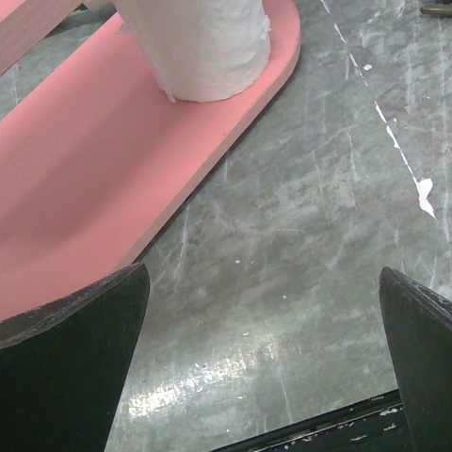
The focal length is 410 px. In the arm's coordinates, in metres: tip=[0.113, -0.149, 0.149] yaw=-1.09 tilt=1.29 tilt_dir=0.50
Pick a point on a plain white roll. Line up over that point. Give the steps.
Plain white roll: at (203, 37)
Going straight down, the gripper lands at: (282, 335)
Gap right in the image ≈ -0.049 m
Gap up in the image ≈ 0.183 m
Image right, in the arm's axes = (cos(yaw), sin(yaw)) = (cos(-1.09), sin(-1.09)) = (0.462, -0.887)
Image up, in the arm's axes = (-sin(yaw), cos(yaw)) = (0.887, 0.462)
Move = gap right · image right + gap up · image up = -0.049 · (0.462, -0.887) + 0.183 · (0.887, 0.462) = (0.140, 0.128) m
Goal = tip + move = (0.113, -0.149) + (0.140, 0.128) = (0.253, -0.021) m
Distance to move = √(0.140² + 0.128²) = 0.190 m
Already lined up (within 0.02 m)? 0.190 ≥ 0.02, so no
